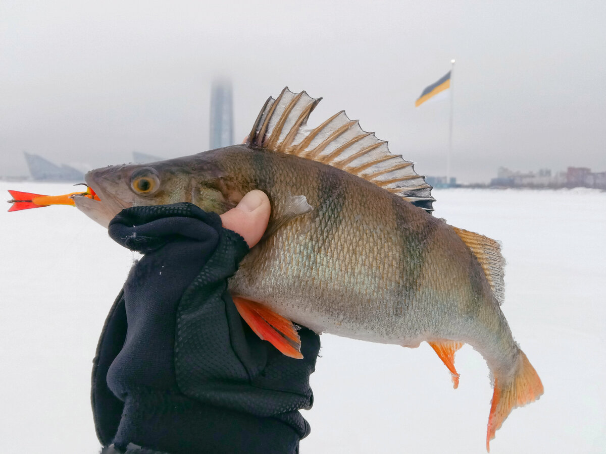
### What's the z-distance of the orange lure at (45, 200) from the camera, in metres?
0.243

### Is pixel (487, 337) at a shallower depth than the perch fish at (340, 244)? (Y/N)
N

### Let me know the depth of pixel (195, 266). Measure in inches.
8.5

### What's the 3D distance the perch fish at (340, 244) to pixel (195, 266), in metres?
0.083

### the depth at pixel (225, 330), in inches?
8.7

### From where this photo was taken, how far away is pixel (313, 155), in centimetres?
28.0

